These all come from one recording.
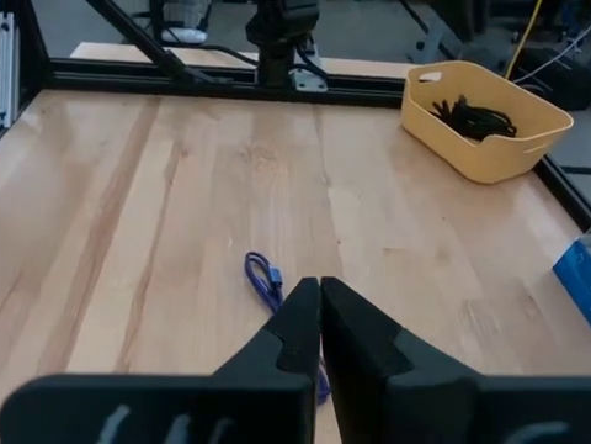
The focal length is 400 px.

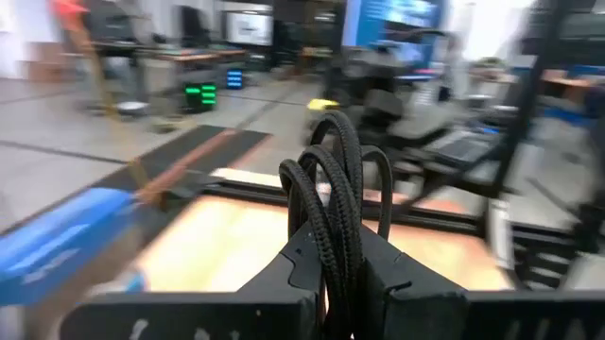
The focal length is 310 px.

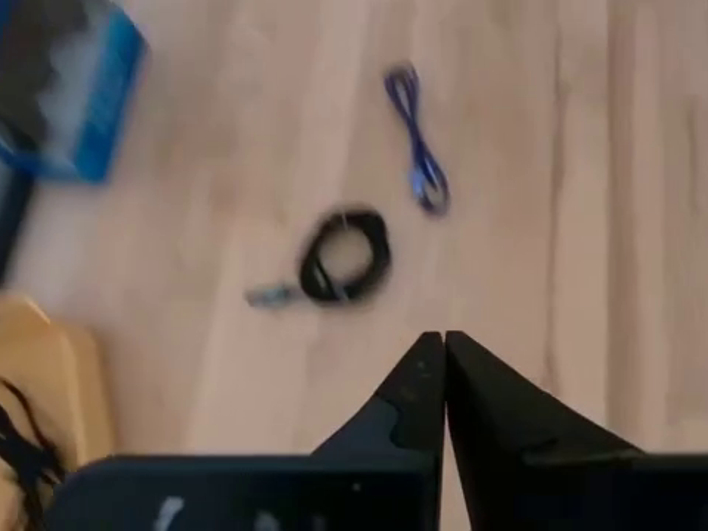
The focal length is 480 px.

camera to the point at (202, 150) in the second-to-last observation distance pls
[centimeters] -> 335 centimetres
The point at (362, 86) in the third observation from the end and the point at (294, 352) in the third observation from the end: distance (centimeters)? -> 65 centimetres
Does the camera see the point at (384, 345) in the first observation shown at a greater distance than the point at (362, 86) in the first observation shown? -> nope
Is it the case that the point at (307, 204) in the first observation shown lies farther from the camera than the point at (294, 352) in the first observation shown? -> yep
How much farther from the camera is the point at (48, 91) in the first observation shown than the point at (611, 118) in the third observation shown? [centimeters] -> 15 centimetres
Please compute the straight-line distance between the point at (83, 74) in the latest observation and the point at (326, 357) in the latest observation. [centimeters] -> 34 centimetres
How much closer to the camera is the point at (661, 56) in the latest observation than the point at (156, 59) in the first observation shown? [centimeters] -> 13 centimetres
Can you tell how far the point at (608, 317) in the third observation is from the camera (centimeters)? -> 38 centimetres
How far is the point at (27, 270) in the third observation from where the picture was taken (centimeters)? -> 47 centimetres
